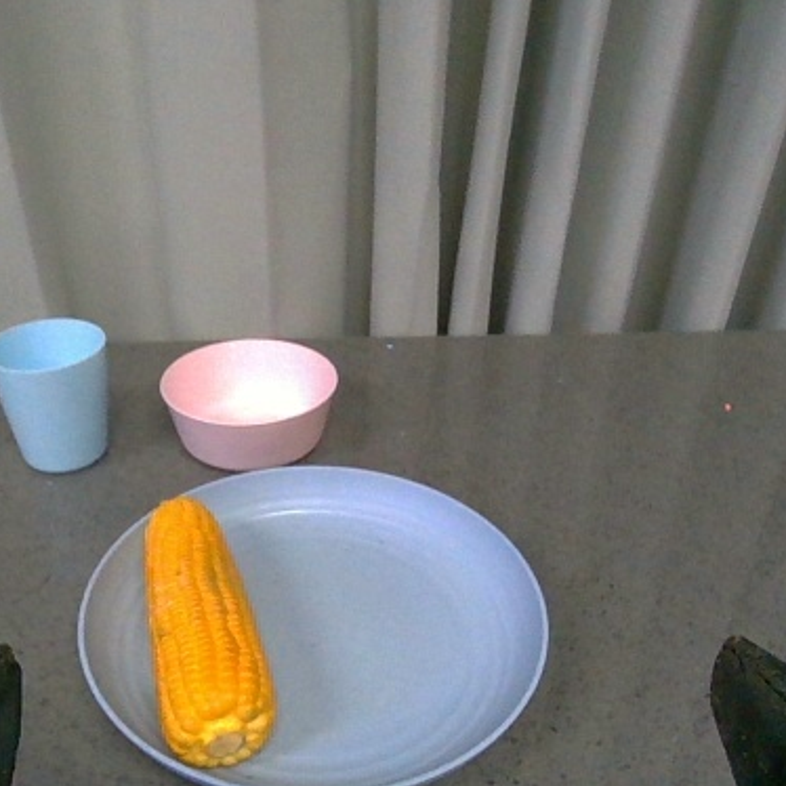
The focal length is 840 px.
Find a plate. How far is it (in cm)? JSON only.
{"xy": [400, 616], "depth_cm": 42.3}
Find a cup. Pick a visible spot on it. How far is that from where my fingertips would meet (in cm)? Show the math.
Where the fingertips would meet: pixel (360, 664), depth ≈ 10.0 cm
Cup: pixel (47, 394), depth ≈ 50.4 cm
Ahead = object depth - fingertip depth = 50.4 - 10.0 = 40.4 cm
Right of the fingertips ≈ -15.7 cm
Down from the fingertips ≈ -7.2 cm
Distance = √(ahead² + right² + down²) = √(40.4² + (-15.7)² + (-7.2)²) = 43.9 cm
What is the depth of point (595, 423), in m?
0.590
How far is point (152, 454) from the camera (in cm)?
56.1
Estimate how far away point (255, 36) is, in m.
0.566
